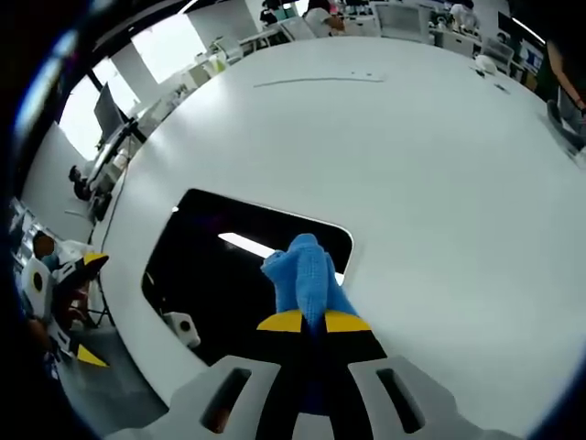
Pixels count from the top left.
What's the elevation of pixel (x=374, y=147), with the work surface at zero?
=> 0 mm
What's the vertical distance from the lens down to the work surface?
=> 143 mm
